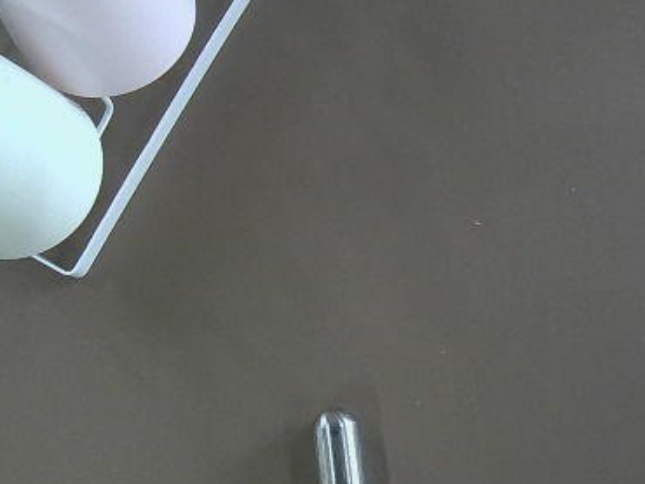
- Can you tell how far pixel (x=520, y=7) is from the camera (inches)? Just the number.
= 16.8
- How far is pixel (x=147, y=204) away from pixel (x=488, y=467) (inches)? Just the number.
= 8.6
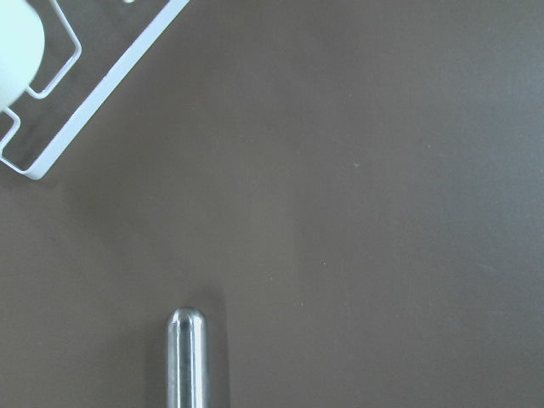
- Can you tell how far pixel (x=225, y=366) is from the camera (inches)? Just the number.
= 9.1
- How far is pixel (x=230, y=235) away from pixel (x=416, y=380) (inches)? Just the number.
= 5.6
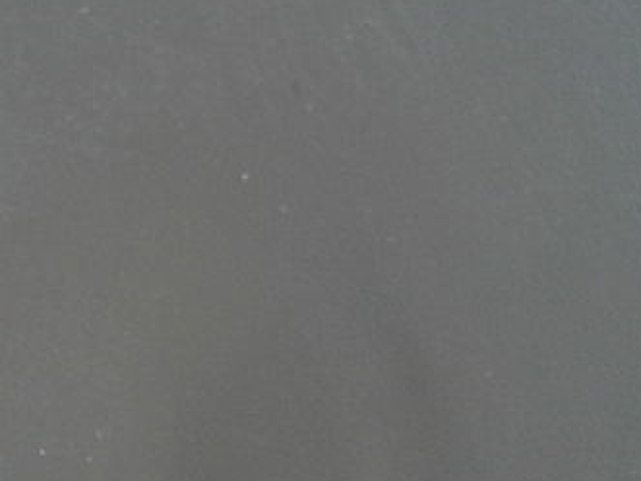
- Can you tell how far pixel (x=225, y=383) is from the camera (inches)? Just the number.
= 6.2
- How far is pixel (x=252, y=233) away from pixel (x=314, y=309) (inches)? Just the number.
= 0.7
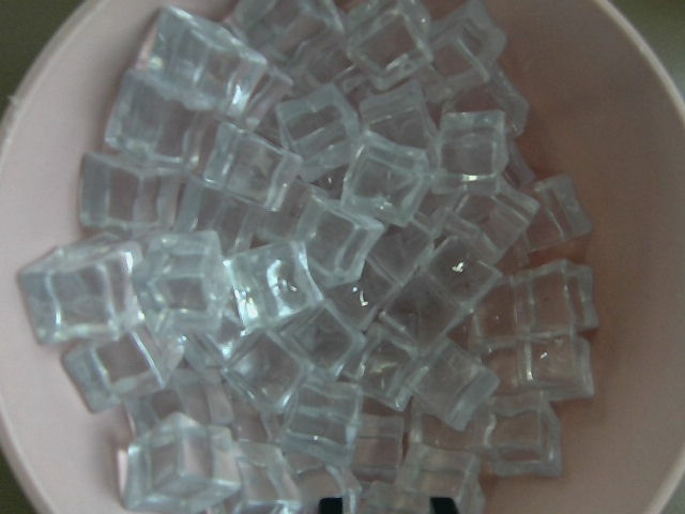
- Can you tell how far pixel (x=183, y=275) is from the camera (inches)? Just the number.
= 5.6
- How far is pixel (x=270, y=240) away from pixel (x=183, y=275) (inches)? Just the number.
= 1.3
